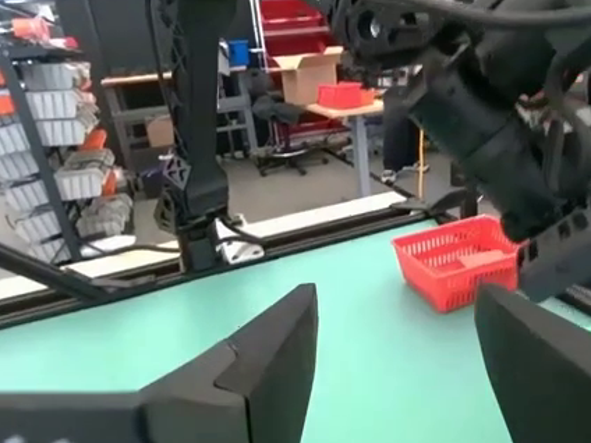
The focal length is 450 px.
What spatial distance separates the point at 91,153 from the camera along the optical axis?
2.68 meters

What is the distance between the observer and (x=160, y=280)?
0.62 meters

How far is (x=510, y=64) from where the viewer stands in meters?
0.25

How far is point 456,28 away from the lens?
0.894 feet

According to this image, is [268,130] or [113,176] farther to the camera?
[268,130]

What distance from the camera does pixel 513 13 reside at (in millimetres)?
227

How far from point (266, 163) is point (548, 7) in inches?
156.04

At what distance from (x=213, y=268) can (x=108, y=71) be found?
142.77 inches

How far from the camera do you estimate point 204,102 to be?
0.53 meters

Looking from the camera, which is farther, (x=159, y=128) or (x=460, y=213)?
(x=159, y=128)

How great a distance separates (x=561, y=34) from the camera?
8.74 inches

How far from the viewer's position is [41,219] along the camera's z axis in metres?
2.46

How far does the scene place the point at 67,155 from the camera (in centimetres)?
258.9

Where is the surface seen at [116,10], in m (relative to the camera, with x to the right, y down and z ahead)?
(-1.369, -1.634, 3.698)

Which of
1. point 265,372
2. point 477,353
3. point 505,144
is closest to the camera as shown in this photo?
point 265,372

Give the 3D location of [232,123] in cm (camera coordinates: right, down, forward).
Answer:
(-55.3, -88.0, 417.3)

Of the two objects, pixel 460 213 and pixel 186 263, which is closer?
pixel 186 263

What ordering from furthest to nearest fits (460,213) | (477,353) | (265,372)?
(460,213) > (477,353) > (265,372)

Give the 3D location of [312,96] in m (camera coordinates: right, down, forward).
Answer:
(0.115, -0.768, 2.806)

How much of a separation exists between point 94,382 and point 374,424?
278 mm

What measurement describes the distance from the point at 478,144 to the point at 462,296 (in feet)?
0.81

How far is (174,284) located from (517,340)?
0.58 meters

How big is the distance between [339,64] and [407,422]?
2682 millimetres
